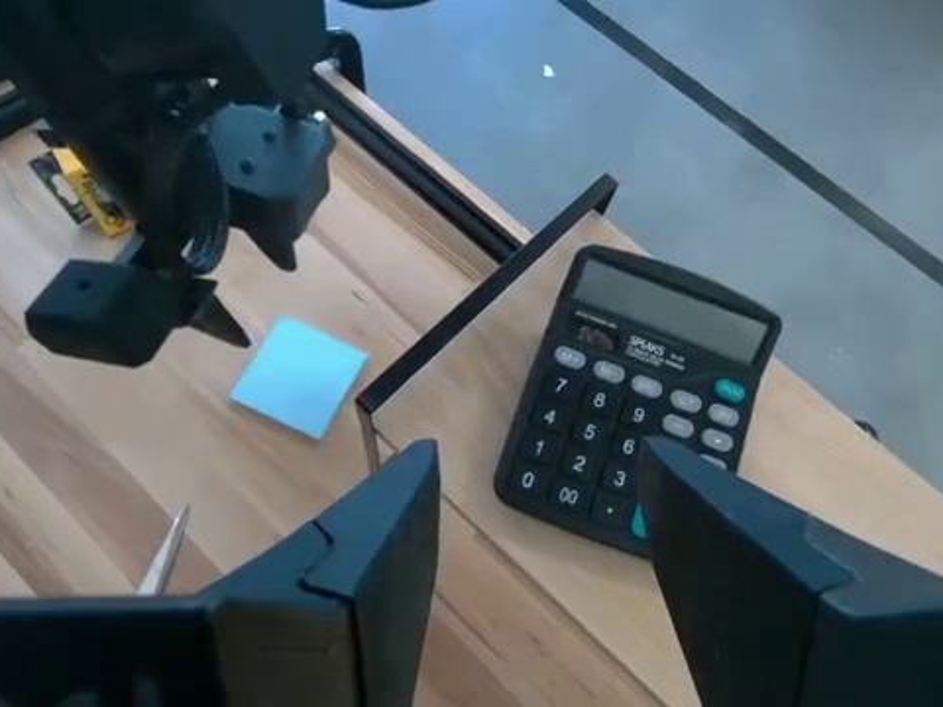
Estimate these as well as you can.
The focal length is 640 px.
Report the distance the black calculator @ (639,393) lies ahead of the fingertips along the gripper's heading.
214 millimetres from the fingertips.

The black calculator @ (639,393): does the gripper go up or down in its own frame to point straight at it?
It's down.

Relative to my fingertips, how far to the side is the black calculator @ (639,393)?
I'd say 68 millimetres right.

